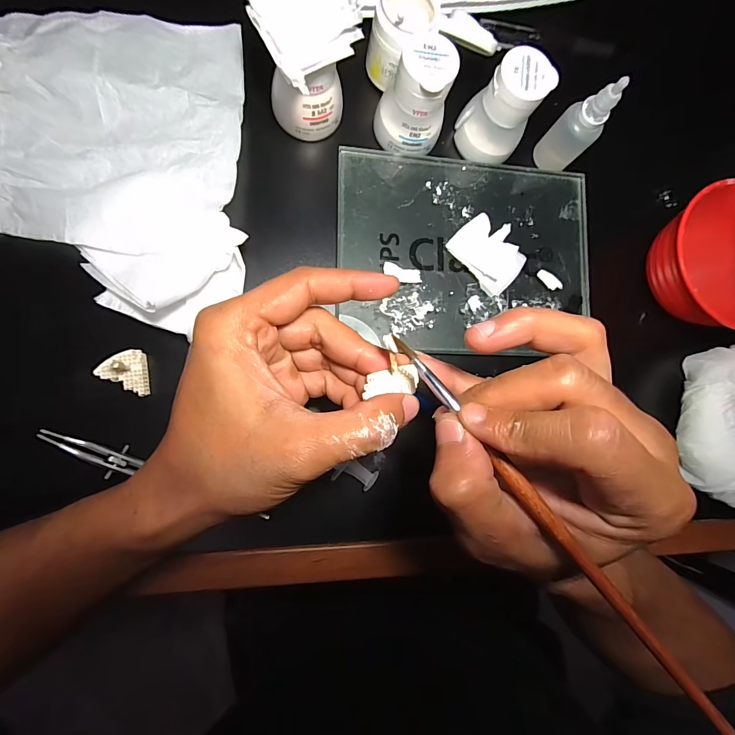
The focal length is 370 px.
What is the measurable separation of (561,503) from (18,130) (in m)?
0.37

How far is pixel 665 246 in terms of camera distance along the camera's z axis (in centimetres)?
27.4

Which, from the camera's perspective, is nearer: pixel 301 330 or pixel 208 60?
pixel 301 330

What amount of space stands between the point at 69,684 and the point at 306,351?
1145 mm

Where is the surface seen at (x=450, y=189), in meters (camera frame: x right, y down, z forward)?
(0.063, -0.135, 0.278)

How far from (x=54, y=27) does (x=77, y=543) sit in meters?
0.32

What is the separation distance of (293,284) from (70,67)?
0.737ft

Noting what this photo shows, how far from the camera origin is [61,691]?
0.81m

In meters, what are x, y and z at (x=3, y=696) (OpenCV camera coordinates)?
(-0.707, 0.640, 0.714)

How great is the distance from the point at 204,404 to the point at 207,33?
0.937 ft

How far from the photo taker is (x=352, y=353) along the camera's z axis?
18.0 cm

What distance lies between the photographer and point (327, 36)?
8.08 inches

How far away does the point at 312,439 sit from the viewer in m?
0.14

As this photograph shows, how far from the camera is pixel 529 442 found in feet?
0.42

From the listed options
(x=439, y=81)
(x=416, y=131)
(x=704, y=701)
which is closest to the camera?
(x=704, y=701)

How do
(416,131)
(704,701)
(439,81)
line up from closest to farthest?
(704,701) < (439,81) < (416,131)

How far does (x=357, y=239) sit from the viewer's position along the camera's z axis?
26.9 centimetres

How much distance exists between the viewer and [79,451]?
22.4 cm

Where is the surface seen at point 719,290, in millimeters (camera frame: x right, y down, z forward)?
(286, -63, 298)

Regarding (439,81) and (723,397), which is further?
(723,397)

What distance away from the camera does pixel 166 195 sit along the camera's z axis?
231 millimetres

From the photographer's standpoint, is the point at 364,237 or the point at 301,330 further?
the point at 364,237

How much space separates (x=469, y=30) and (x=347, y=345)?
24.0 centimetres
